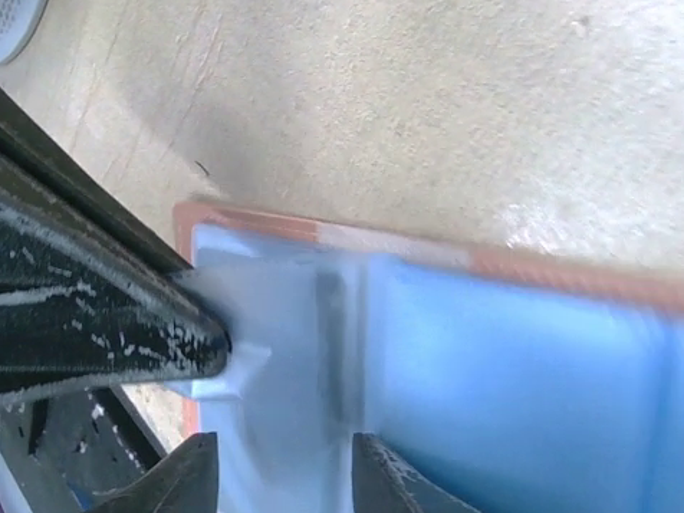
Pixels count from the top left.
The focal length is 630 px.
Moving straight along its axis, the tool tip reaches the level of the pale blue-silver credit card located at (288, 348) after 23 mm.
